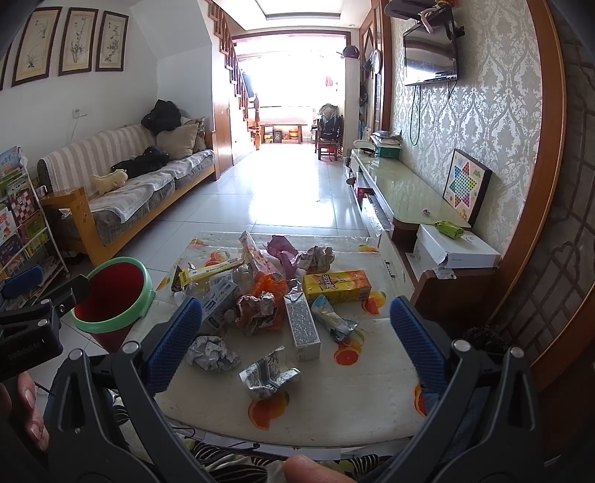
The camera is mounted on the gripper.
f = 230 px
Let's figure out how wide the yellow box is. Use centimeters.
6.5
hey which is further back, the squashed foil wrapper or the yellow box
yellow box
